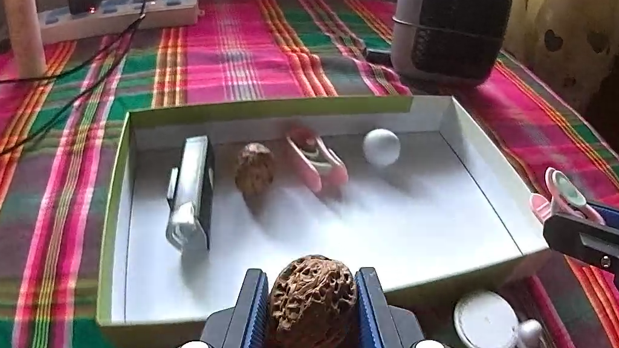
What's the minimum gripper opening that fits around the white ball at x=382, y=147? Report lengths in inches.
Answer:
Around 1.0 in across.
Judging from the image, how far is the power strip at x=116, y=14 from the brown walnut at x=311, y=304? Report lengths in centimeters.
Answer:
Best guess: 43.1 cm.
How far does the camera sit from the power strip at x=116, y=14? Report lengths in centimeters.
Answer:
Roughly 37.4 cm.
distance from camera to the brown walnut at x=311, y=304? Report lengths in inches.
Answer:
Looks like 4.0 in.
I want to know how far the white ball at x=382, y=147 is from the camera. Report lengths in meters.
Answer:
0.245 m from the camera.
